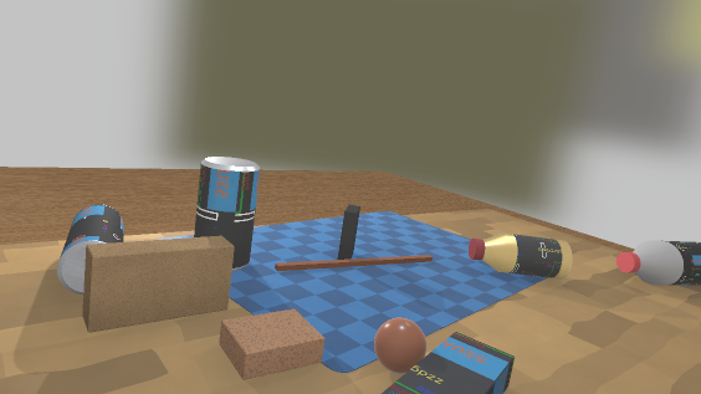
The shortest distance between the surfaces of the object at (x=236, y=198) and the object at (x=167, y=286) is 2.3 inches.
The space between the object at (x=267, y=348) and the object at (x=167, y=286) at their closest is 2.2 inches.
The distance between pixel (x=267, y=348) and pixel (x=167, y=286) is 4.6 inches.
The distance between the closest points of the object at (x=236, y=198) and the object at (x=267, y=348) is 5.5 inches.
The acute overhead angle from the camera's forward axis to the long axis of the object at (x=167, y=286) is 52 degrees.
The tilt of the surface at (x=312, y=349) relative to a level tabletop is 90 degrees.
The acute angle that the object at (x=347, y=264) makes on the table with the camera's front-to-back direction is 59 degrees.
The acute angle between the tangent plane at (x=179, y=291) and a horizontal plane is 90 degrees.
